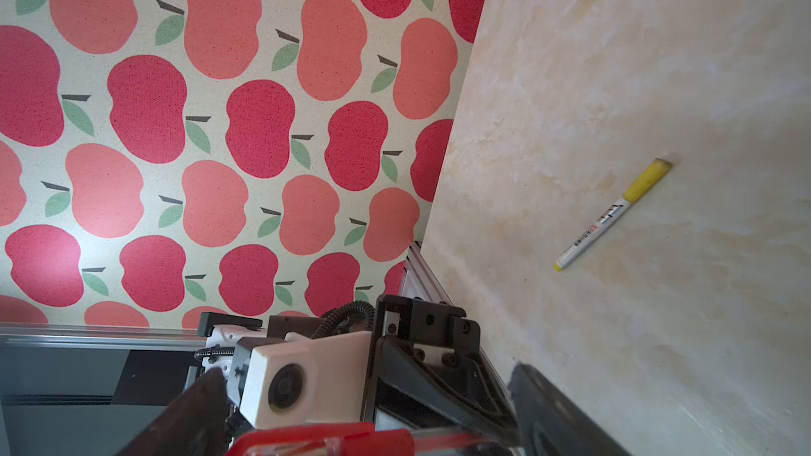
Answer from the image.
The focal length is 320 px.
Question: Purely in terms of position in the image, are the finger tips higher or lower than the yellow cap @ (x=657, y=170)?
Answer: lower

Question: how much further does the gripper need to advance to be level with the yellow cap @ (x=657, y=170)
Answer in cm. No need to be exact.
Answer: 18 cm

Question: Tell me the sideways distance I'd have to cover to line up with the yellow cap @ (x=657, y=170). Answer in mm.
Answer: 244 mm right

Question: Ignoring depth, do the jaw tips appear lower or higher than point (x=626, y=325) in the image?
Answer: lower

